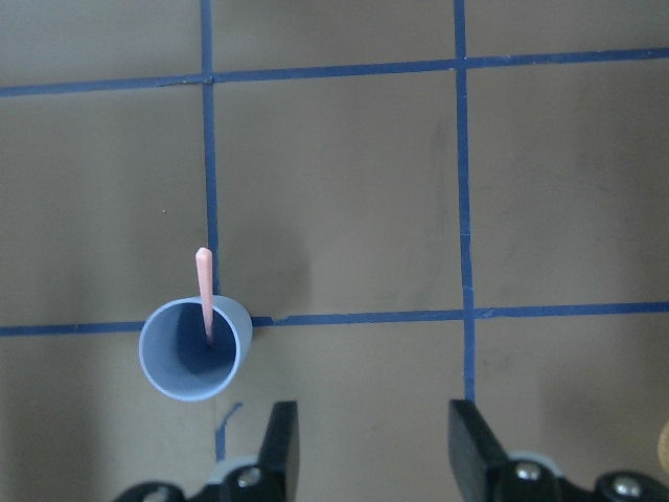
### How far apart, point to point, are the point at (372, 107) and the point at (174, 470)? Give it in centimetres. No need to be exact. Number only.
41

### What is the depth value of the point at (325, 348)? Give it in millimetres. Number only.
471

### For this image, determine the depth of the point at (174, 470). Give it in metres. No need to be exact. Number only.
0.48

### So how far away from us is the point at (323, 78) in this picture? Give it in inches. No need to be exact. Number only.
18

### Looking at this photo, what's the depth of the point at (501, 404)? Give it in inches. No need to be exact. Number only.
18

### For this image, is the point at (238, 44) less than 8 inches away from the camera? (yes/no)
No

